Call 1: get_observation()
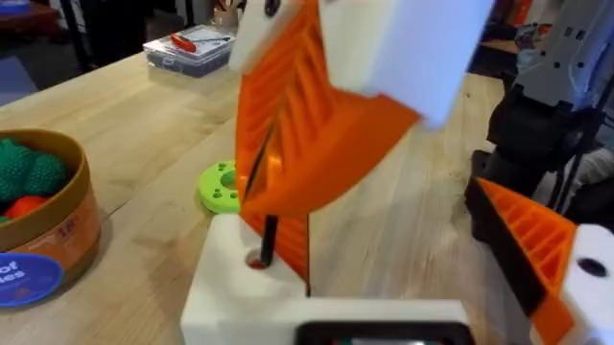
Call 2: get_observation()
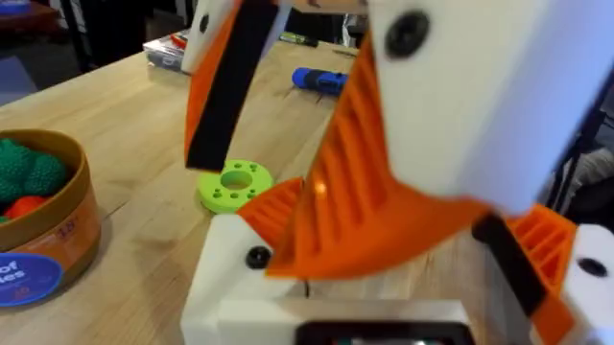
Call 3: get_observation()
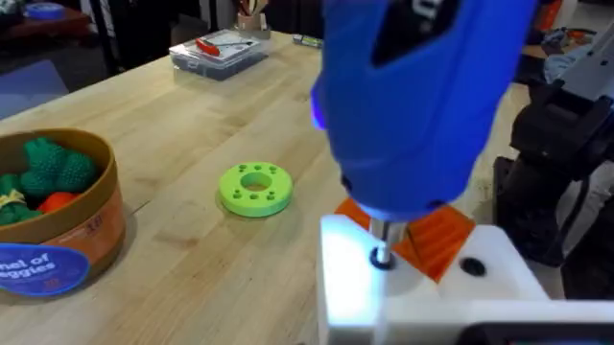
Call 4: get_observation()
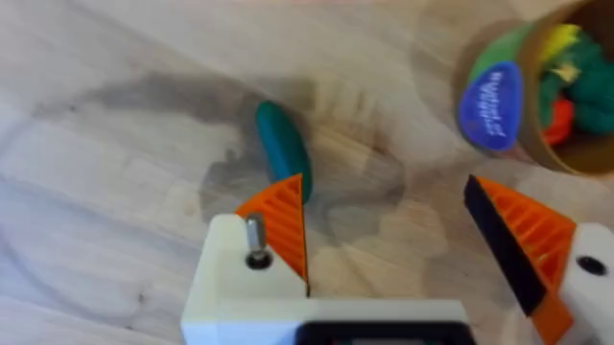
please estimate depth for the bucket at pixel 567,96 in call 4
30 cm.
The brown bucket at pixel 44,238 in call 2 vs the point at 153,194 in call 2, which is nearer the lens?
The brown bucket at pixel 44,238 in call 2 is closer.
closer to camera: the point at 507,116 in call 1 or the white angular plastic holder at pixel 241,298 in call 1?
The white angular plastic holder at pixel 241,298 in call 1 is closest.
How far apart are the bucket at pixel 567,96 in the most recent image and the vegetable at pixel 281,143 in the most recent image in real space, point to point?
That's roughly 25 cm.
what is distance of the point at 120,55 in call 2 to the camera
I'd estimate 241 cm.
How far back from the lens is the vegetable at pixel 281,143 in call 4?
Its depth is about 27 cm.
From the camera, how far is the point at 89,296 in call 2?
30 cm or so.
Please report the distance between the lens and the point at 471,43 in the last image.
34 cm from the camera.
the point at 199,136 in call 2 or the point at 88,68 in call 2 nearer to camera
I'd say the point at 199,136 in call 2.
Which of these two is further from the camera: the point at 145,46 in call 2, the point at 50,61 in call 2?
The point at 50,61 in call 2, it's more distant.
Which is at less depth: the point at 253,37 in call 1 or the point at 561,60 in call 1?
Should be the point at 253,37 in call 1.
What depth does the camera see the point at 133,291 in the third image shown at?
Maybe 32 cm.
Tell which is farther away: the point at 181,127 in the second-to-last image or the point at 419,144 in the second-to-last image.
That would be the point at 181,127 in the second-to-last image.
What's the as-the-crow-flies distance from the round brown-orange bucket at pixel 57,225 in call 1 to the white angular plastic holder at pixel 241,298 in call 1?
That's roughly 23 cm.
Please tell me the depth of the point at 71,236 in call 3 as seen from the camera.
That's 27 cm.
